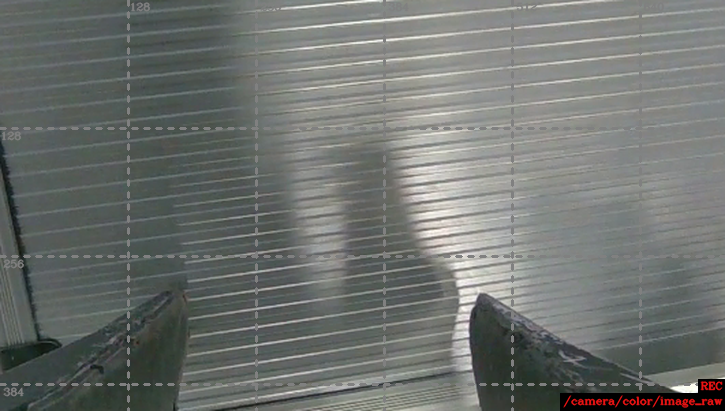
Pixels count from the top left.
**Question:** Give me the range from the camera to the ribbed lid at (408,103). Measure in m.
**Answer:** Approx. 0.155m.

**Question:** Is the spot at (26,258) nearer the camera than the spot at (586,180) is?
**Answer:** Yes.

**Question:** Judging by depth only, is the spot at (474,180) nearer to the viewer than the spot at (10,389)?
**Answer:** No.

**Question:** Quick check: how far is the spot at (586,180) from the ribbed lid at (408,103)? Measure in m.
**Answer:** Approx. 0.056m.

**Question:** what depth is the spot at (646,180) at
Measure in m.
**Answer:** Approx. 0.172m.

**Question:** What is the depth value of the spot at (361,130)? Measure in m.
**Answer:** Approx. 0.154m.

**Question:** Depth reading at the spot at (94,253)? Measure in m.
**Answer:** Approx. 0.145m.

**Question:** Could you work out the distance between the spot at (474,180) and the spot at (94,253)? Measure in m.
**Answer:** Approx. 0.102m.

